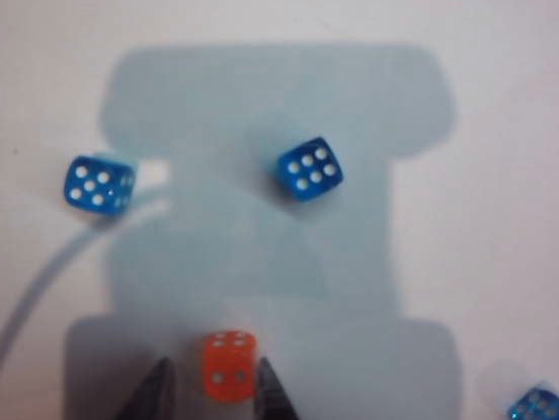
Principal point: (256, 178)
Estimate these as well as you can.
- Using the camera's axis convention (x right, y down, z forward), give the vector in centimeters that goes from the gripper's fingertips to the orange die.
= (0.3, 0.1, 0.7)
- What move, in centimeters along the camera axes (x right, y down, z forward), would bring the gripper's fingertips exactly to the blue dice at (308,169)?
= (2.0, -3.9, 0.5)
